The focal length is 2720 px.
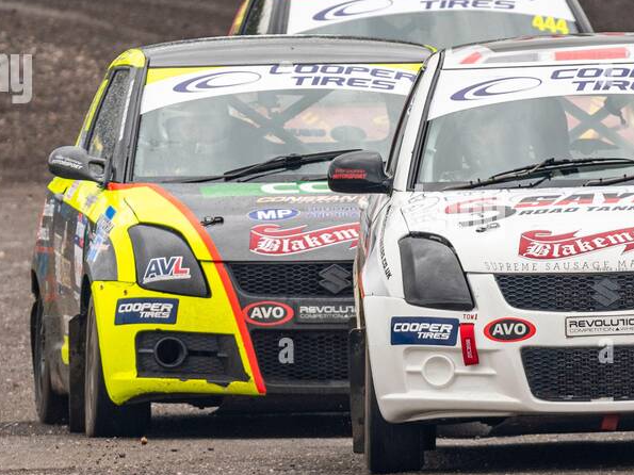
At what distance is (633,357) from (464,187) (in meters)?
1.16

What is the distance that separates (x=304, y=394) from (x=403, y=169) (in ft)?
4.27

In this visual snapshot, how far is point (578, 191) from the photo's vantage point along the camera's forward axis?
35.2 ft

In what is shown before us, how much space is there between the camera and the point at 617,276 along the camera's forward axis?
1018 cm

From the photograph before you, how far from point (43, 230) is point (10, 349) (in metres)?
2.94

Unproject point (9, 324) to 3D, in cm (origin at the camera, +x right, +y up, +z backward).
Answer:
(-205, -58, -1826)

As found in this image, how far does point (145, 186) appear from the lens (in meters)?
12.7

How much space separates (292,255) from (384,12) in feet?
18.6

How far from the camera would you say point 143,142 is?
13.1m

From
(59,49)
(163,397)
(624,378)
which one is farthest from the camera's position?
(59,49)

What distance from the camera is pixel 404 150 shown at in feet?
37.2

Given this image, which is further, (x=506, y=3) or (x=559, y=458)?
(x=506, y=3)

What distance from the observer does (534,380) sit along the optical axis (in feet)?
33.4

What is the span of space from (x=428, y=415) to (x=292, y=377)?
1.75 m

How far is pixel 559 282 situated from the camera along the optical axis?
10.2m

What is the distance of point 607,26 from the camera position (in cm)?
2908

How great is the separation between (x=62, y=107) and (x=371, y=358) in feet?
59.6

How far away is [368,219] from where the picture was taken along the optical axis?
11277 millimetres

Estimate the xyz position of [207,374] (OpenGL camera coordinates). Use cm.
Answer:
(-48, -60, -1203)

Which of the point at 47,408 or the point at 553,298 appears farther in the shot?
the point at 47,408

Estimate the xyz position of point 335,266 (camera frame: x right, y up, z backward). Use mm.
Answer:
(80, -129, -12025)

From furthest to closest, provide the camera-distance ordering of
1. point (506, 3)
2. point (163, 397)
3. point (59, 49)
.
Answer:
point (59, 49) > point (506, 3) > point (163, 397)

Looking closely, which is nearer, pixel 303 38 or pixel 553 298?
pixel 553 298
